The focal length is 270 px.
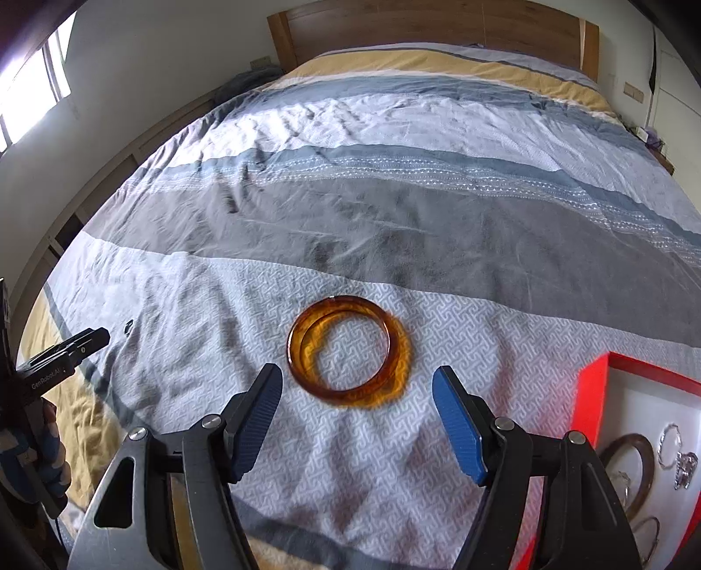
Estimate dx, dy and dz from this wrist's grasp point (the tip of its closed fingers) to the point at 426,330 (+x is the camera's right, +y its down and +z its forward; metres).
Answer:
(0.046, -0.015, 0.047)

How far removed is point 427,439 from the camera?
13.7cm

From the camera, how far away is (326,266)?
0.21 m

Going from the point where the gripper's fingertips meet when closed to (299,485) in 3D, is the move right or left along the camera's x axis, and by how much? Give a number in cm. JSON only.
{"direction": "left", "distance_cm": 3.5}

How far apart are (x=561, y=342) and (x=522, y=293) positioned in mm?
49

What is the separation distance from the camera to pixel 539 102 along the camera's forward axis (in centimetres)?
49.6

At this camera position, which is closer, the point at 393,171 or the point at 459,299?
the point at 459,299

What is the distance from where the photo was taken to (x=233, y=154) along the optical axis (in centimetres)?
44.6

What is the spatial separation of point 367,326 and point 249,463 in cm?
12.8

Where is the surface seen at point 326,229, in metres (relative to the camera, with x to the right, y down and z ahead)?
(-0.028, -0.064, 0.245)

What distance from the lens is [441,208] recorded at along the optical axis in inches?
9.78

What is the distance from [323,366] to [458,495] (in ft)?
0.40

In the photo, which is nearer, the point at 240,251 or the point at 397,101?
the point at 240,251

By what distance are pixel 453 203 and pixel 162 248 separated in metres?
0.37

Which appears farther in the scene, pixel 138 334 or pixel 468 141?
pixel 468 141

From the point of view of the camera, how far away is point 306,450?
144 millimetres

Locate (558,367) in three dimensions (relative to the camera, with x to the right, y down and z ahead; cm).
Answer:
(13.8, 4.7, 14.2)

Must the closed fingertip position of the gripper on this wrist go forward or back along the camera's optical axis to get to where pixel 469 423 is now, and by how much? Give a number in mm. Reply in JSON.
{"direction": "back", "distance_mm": 55}

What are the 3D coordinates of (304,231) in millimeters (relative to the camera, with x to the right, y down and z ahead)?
(-50, -64, 249)

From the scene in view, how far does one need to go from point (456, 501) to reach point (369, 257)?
18.5 centimetres

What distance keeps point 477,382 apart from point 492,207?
0.599 feet

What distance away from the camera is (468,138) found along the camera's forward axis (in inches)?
13.84

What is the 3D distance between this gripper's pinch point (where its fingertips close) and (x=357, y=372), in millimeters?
42

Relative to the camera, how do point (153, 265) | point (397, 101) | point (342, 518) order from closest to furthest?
point (342, 518) < point (153, 265) < point (397, 101)

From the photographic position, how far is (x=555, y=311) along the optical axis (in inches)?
6.45

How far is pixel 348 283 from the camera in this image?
0.20 m

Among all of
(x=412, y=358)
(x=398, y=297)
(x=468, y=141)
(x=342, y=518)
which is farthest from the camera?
(x=468, y=141)
